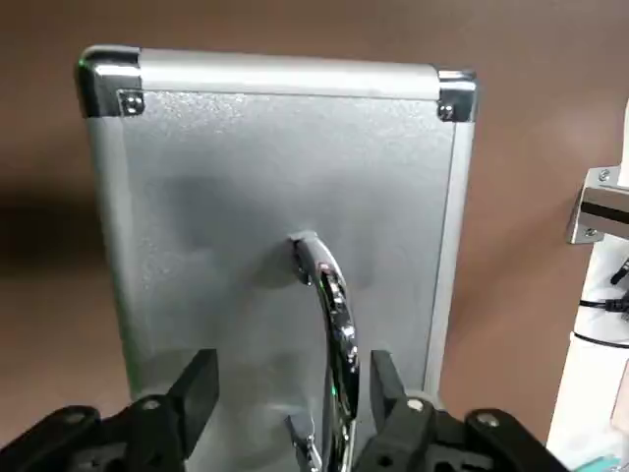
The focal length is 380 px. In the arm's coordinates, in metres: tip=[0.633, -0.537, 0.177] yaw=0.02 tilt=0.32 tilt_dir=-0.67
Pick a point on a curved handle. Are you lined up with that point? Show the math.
Curved handle: at (333, 316)
Where the gripper would land: (288, 339)
Error right in the picture ≈ 0.010 m
Error up in the picture ≈ 0.033 m
Picture right, in the arm's axes = (cos(yaw), sin(yaw)) = (cos(0.02), sin(0.02)) = (1.000, 0.020)
Picture up, in the arm's axes = (-sin(yaw), cos(yaw)) = (-0.020, 1.000)
Move = error right * picture right + error up * picture up = 0.010 * (1.000, 0.020) + 0.033 * (-0.020, 1.000) = (0.009, 0.033) m
Target = tip + move = (0.633, -0.537) + (0.009, 0.033) = (0.642, -0.504) m
Length of the move = sqrt(0.009^2 + 0.033^2) = 0.034 m
Lined up (within 0.02 m)? 0.034 >= 0.02, so no
